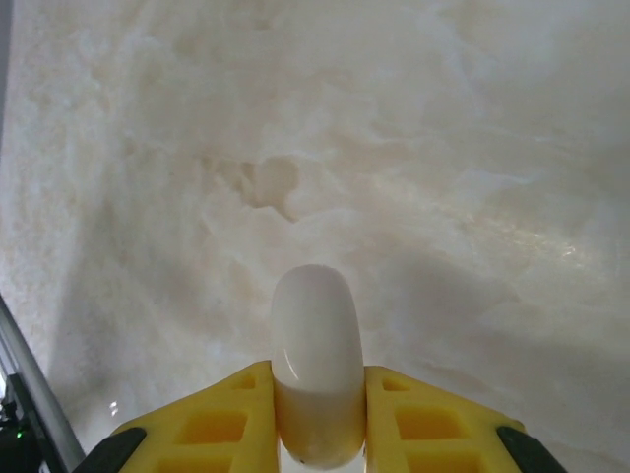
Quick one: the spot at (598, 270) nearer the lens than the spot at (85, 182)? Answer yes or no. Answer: Yes.
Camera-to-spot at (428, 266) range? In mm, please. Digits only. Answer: 133
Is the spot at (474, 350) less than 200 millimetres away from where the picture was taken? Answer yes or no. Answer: Yes.
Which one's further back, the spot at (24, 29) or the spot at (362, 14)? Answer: spot at (24, 29)
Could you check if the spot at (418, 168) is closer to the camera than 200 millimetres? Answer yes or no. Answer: Yes.
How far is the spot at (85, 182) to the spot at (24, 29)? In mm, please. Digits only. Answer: 263
